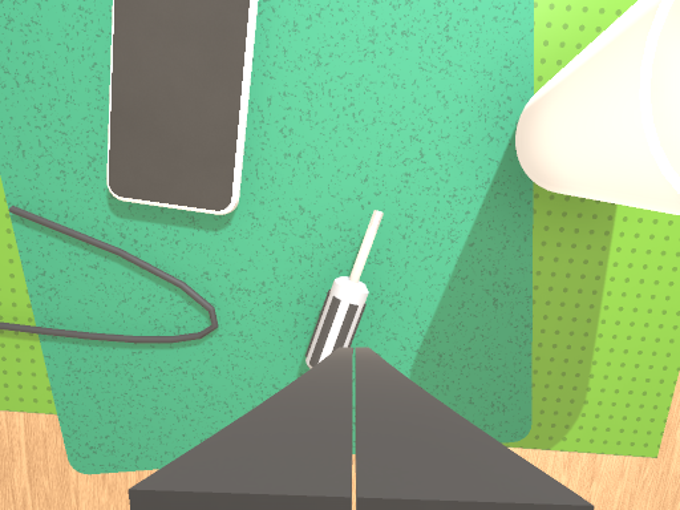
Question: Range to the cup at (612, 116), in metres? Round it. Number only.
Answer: 0.10

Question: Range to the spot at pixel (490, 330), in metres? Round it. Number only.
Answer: 0.20

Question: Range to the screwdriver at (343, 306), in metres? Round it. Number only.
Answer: 0.17

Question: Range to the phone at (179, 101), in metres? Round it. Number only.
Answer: 0.17

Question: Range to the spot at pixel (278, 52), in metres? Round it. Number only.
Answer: 0.18

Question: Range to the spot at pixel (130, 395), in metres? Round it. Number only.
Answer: 0.21

